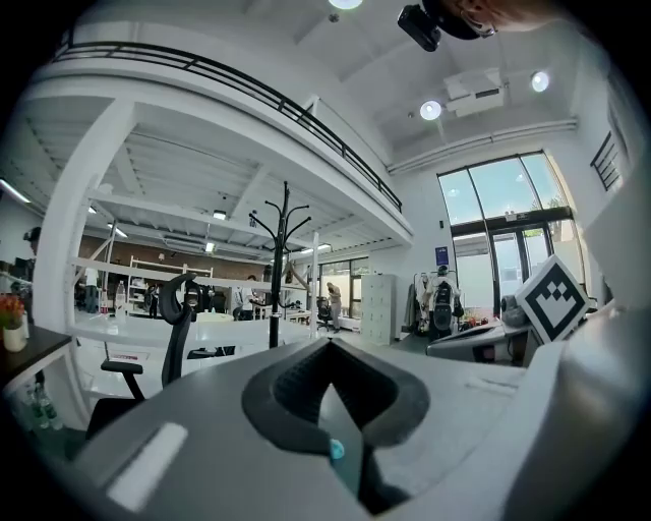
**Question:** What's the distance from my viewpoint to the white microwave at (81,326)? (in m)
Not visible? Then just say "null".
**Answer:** null

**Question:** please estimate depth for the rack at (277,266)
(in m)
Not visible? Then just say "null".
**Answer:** 0.82 metres.

